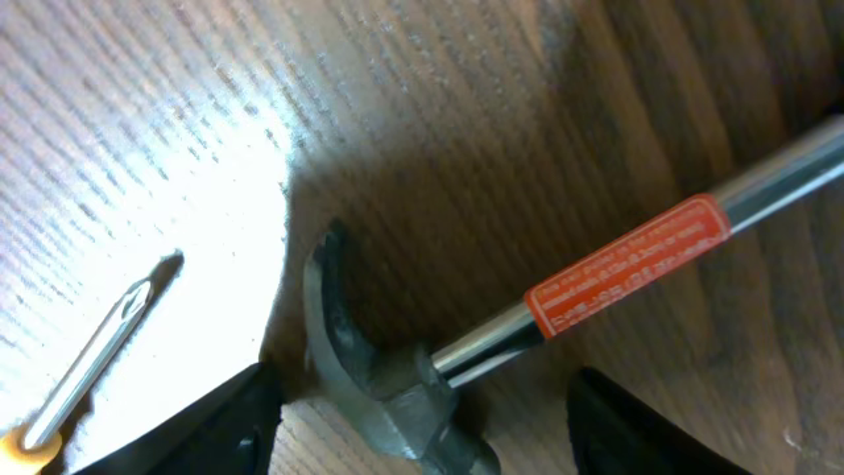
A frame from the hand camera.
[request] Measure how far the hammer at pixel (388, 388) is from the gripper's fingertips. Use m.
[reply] 0.018
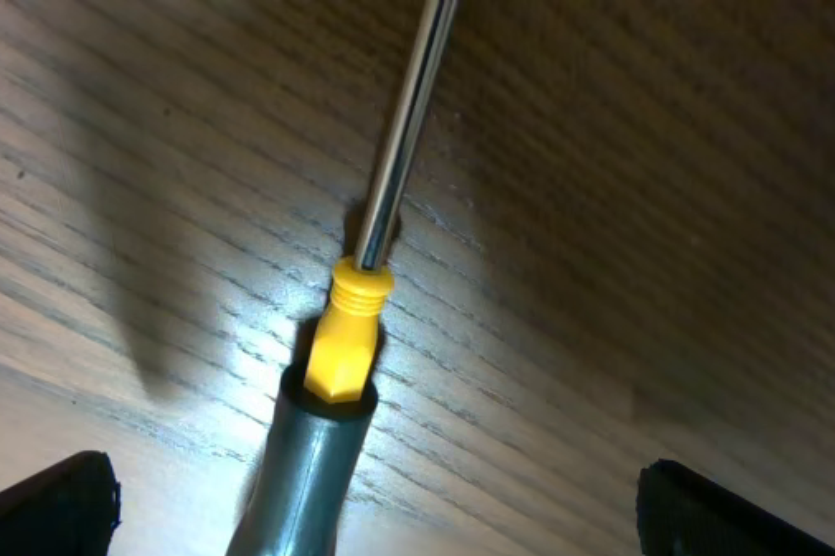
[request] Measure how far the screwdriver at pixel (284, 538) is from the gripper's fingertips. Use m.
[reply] 0.024
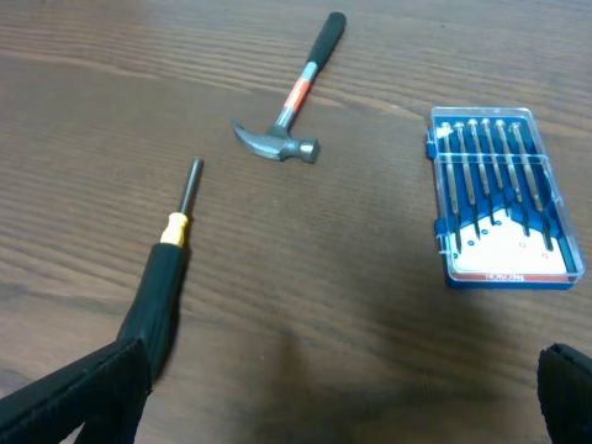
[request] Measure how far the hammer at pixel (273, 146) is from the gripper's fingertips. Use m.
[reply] 0.197
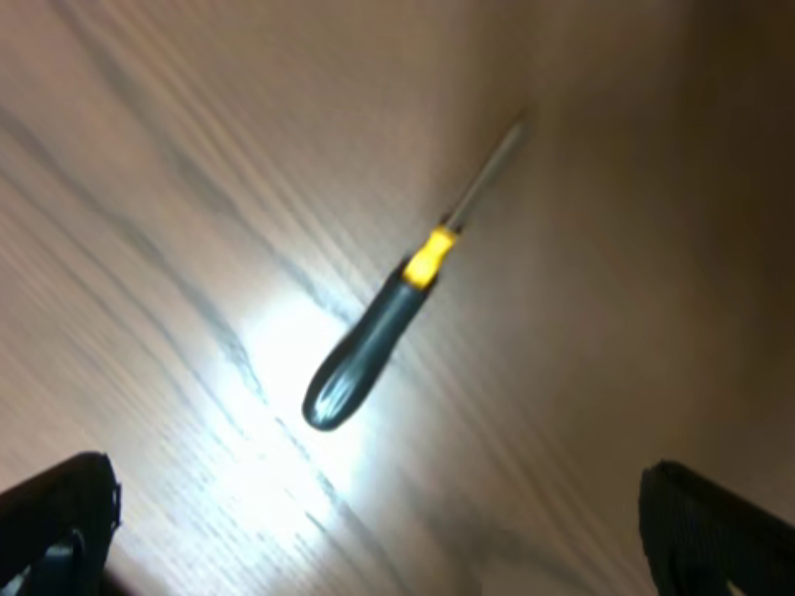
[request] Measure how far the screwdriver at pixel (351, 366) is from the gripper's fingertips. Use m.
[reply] 0.128
